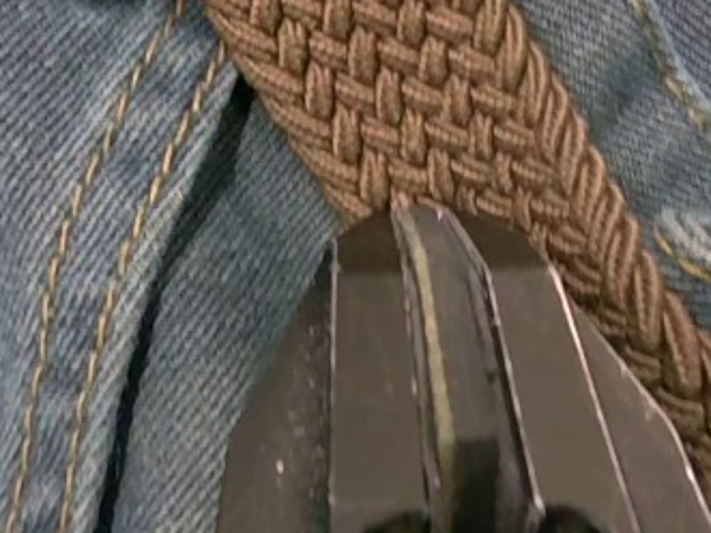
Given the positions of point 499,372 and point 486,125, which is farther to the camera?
point 486,125

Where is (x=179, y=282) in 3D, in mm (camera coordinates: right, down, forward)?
(-19, 2, 94)

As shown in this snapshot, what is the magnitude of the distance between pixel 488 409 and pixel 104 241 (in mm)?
48

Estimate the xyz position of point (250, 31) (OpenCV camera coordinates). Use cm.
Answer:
(-1.1, -2.4, 8.6)

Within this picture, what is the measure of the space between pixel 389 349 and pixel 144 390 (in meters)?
0.038

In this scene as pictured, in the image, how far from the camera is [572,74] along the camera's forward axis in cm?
9.1

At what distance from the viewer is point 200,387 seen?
0.308ft

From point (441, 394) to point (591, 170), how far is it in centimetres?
3.7

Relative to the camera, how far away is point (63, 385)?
0.091m

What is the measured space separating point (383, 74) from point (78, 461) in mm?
51

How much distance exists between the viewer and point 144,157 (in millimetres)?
91

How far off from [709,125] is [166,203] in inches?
2.36

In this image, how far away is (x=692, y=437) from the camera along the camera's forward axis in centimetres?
8.6

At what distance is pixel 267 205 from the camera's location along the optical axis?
95mm

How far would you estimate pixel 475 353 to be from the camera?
0.067 metres

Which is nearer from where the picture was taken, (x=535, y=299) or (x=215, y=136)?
(x=535, y=299)

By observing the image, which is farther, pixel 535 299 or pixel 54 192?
pixel 54 192

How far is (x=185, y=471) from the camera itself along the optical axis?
0.093 metres

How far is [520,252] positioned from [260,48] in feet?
0.112

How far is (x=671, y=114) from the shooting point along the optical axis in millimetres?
92

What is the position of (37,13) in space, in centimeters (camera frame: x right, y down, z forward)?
(-3.5, -2.7, 9.1)
